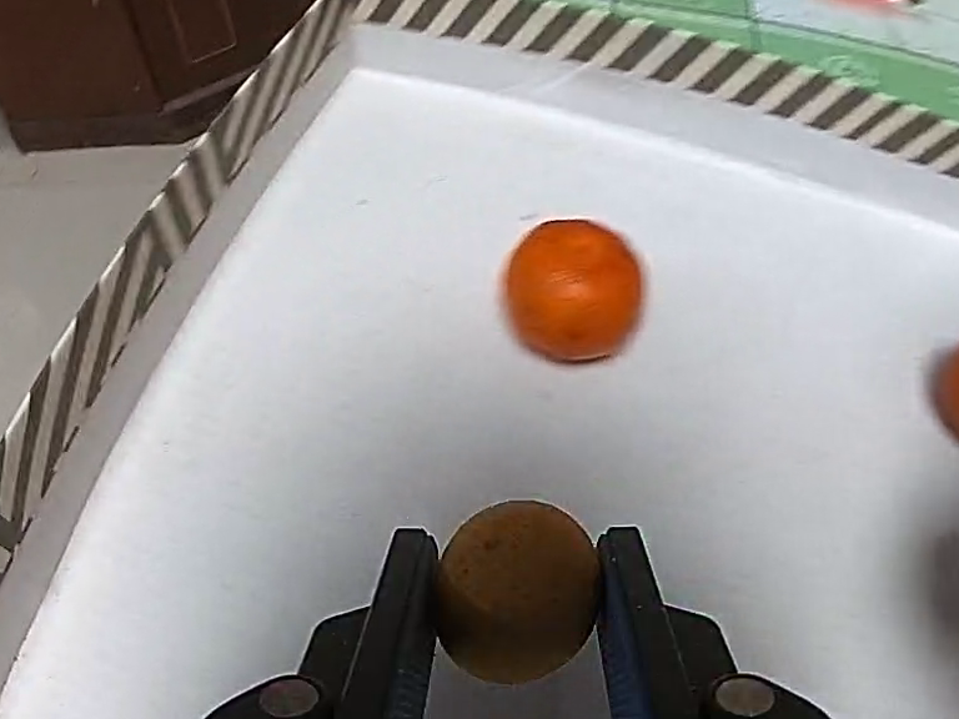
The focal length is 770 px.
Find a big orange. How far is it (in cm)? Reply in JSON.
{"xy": [575, 273], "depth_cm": 16.4}
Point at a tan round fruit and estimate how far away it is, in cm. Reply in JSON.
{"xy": [520, 572], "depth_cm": 10.6}
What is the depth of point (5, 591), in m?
0.122
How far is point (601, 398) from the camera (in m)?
0.177
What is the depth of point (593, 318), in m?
0.166
